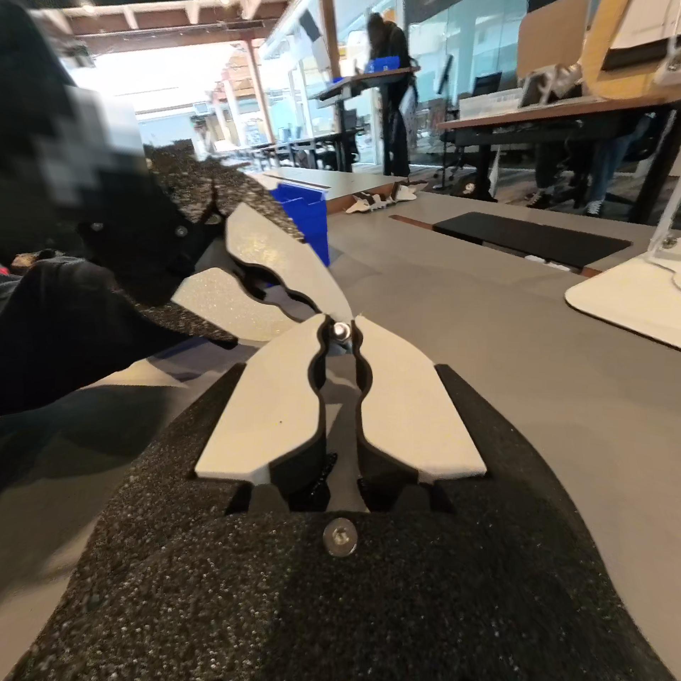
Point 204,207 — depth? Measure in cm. 14.8 cm
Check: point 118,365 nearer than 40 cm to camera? yes
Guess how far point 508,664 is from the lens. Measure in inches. 1.4 in
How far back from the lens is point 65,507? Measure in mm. 185 mm
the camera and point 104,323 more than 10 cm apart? yes
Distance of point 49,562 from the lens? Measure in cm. 16.0 cm
